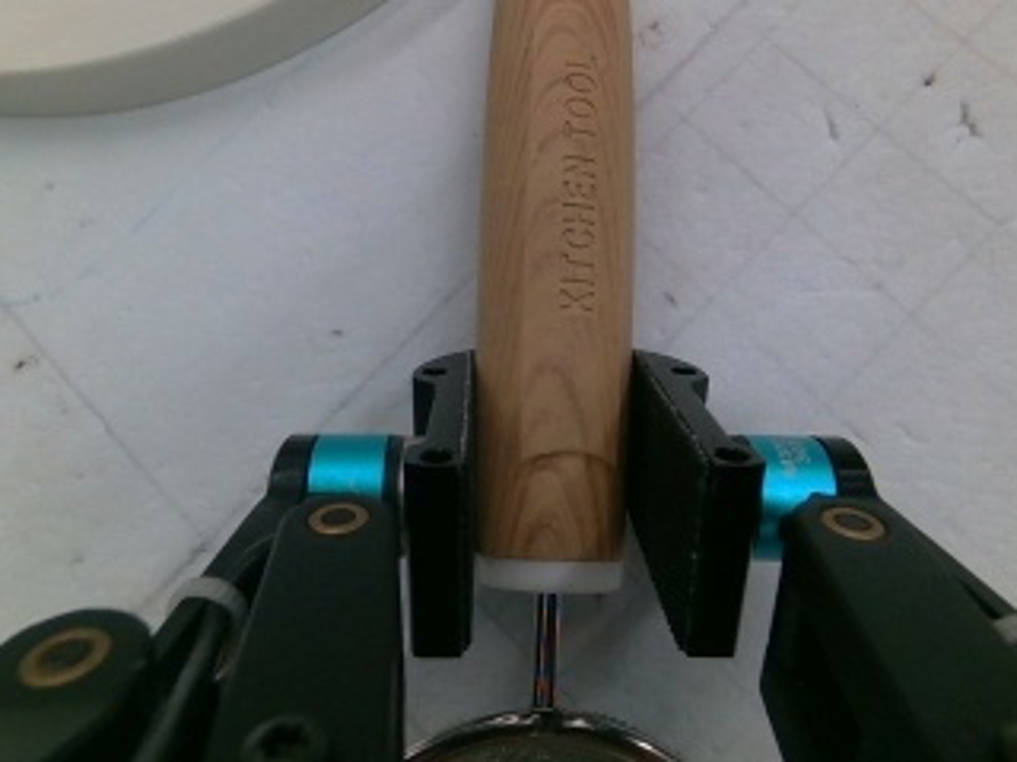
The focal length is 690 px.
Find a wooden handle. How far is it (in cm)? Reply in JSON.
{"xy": [554, 296], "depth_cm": 8.0}
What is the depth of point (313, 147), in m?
0.120
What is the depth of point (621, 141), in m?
0.086
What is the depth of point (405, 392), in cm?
11.1
